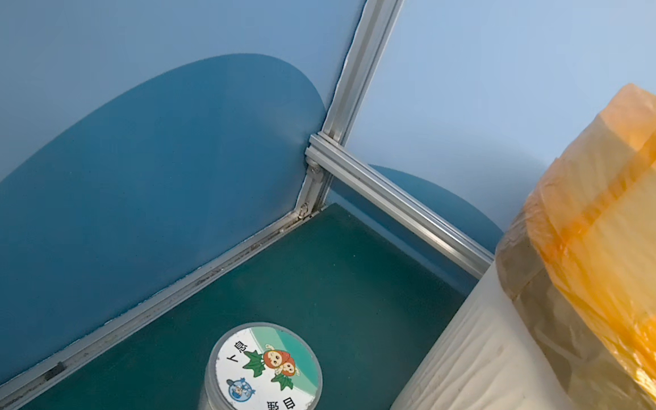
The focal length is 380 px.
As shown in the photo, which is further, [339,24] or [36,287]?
[339,24]

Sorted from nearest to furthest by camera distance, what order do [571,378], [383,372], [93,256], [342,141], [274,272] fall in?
[571,378] → [93,256] → [383,372] → [274,272] → [342,141]

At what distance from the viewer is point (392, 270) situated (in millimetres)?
532

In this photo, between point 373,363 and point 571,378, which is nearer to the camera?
point 571,378

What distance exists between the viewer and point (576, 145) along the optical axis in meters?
0.206

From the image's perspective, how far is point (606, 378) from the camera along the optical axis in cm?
14.7

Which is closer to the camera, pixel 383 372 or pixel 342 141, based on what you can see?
pixel 383 372

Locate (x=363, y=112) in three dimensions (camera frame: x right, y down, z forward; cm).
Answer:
(5.1, -11.4, 56.2)

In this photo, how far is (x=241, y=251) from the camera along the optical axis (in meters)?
0.477

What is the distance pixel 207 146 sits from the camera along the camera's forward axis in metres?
0.372

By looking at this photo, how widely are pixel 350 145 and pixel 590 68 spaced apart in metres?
0.298

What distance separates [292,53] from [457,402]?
1.126 feet

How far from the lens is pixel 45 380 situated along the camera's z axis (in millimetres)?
287

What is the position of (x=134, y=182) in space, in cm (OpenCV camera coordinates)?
(-15.1, -1.4, 31.7)

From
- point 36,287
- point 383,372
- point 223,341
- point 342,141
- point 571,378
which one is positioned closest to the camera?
point 571,378

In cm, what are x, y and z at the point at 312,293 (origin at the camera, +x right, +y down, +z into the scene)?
(-1.9, 10.1, 44.5)

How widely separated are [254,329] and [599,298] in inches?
8.41

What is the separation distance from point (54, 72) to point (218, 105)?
0.141m

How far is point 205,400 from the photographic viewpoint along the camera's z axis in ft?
0.781

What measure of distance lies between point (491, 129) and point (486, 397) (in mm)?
355

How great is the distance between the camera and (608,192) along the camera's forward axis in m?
0.168

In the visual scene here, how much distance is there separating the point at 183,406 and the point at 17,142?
0.203 meters

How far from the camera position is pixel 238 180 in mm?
442
